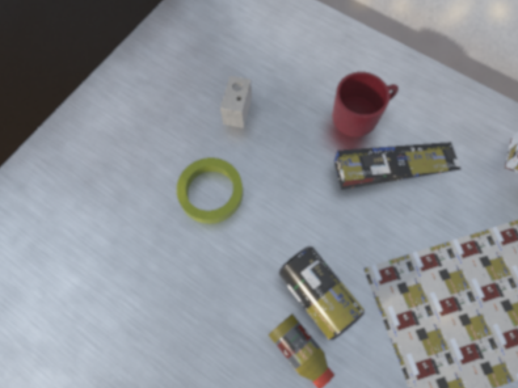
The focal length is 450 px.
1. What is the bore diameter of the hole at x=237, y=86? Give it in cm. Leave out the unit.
2
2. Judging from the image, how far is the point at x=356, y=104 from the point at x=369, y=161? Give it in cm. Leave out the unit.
13
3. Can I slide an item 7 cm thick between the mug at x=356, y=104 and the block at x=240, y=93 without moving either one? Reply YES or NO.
YES
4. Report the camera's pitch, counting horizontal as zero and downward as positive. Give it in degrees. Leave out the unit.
70
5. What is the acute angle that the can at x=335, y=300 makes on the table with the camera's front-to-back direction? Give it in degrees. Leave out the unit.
34
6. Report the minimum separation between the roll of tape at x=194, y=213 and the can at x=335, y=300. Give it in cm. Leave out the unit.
12
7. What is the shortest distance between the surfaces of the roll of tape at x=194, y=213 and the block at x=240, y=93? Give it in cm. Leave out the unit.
8
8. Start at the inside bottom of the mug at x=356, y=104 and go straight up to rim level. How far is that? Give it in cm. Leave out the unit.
6
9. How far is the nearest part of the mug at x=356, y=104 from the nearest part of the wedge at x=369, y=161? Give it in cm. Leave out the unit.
4
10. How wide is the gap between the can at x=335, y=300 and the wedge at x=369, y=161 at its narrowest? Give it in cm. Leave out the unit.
12
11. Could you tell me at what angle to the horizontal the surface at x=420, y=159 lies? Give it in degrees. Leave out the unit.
12
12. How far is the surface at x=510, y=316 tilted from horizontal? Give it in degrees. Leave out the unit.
0
